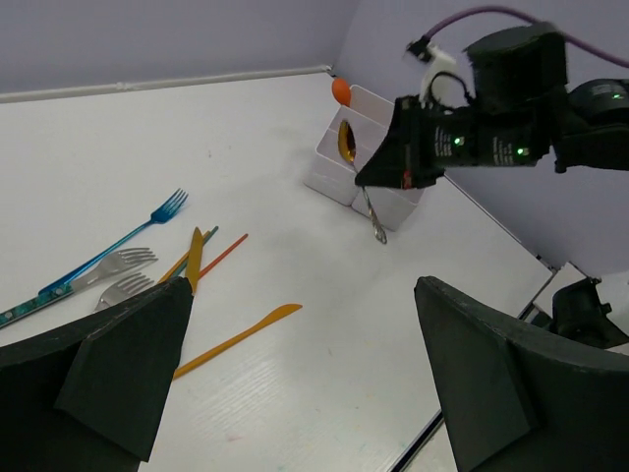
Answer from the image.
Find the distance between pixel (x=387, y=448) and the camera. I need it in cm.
42.2 cm

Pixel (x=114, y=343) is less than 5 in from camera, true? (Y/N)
Y

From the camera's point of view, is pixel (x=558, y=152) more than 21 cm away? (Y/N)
Y

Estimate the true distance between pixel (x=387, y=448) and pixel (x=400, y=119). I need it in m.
0.361 m

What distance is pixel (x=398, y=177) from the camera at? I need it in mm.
439 mm

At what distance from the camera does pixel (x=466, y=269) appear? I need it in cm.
66.3 cm

